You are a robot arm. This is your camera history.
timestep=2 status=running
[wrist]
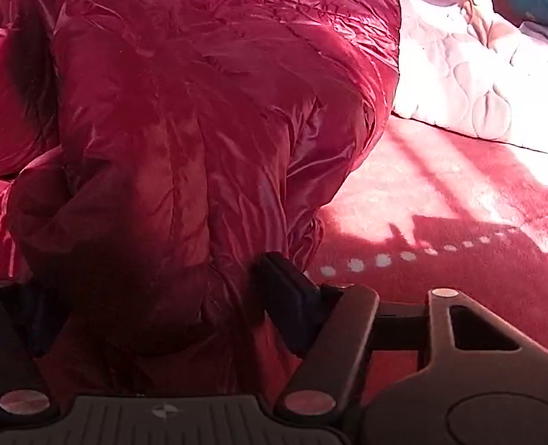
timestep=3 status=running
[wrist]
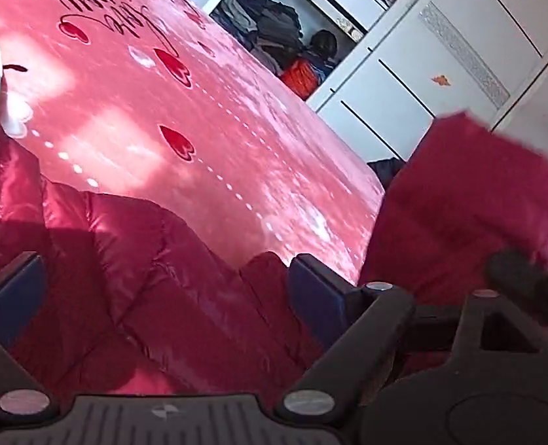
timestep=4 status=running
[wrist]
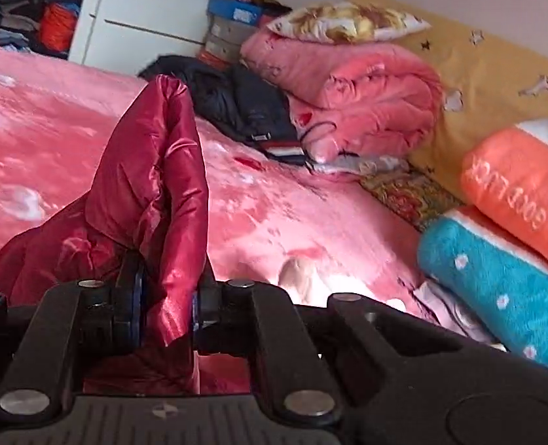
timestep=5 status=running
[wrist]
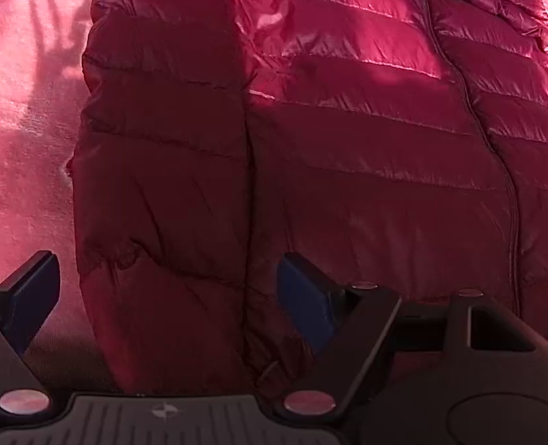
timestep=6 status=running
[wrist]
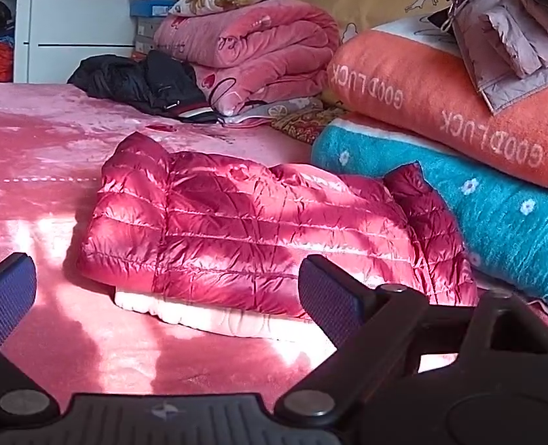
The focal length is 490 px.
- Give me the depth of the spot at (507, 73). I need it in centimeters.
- 67.8 centimetres
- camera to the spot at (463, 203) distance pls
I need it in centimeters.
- 75.4 centimetres
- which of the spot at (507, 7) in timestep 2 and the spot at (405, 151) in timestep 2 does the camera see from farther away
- The spot at (507, 7) in timestep 2
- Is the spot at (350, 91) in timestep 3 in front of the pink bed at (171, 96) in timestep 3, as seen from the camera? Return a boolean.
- False
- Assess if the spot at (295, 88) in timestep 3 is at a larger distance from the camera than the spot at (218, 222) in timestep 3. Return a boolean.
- True
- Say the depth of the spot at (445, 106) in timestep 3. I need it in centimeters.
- 259.1 centimetres
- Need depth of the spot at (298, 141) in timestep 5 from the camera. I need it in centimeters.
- 24.0 centimetres
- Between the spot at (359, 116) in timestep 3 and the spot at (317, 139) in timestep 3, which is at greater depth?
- The spot at (359, 116) in timestep 3
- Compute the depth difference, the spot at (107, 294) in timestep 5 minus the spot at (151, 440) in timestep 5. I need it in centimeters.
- 11.1 centimetres
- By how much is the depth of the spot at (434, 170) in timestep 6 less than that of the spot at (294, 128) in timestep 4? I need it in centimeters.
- 45.8 centimetres
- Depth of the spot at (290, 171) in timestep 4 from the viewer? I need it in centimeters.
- 119.9 centimetres
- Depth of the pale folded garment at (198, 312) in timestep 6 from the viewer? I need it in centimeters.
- 57.8 centimetres
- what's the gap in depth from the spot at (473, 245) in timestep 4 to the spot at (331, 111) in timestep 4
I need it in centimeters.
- 42.9 centimetres
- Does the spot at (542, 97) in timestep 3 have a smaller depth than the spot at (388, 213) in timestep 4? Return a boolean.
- False
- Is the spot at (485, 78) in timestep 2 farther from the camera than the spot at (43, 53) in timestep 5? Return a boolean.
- True
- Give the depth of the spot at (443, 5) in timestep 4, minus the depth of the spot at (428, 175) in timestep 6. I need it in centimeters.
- 78.6 centimetres
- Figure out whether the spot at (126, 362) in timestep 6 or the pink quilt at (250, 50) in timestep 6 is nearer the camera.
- The spot at (126, 362) in timestep 6
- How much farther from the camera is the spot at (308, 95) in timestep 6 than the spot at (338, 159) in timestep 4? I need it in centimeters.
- 30.6 centimetres
